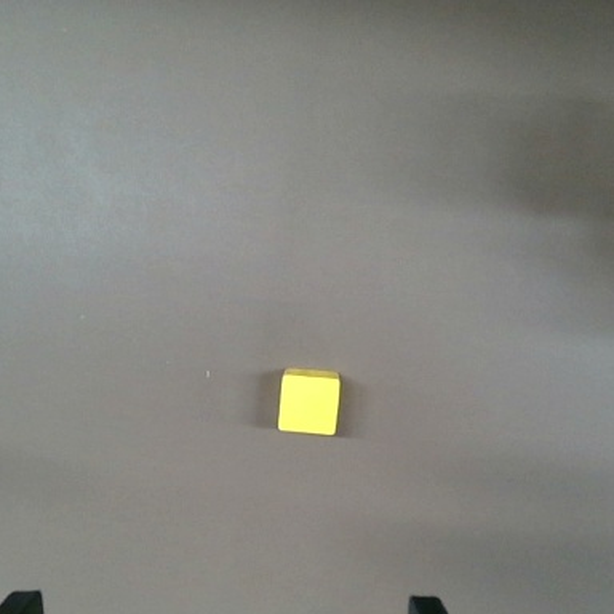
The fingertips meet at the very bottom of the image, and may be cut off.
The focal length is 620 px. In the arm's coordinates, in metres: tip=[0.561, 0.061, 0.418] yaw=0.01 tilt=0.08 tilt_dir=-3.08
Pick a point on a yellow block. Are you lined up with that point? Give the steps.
Yellow block: at (309, 392)
Spot straight below the gripper: (291, 403)
Gap right in the image ≈ 0.015 m
Gap up in the image ≈ 0.010 m
Image right, in the arm's axes = (cos(yaw), sin(yaw)) = (cos(0.01), sin(0.01)) = (1.000, 0.010)
Image up, in the arm's axes = (-sin(yaw), cos(yaw)) = (-0.010, 1.000)
Move = gap right · image right + gap up · image up = 0.015 · (1.000, 0.010) + 0.010 · (-0.010, 1.000) = (0.015, 0.010) m
Goal = tip + move = (0.561, 0.061) + (0.015, 0.010) = (0.576, 0.071) m
Distance to move = √(0.015² + 0.010²) = 0.018 m
Lined up (within 0.02 m)? 0.018 < 0.02, so yes
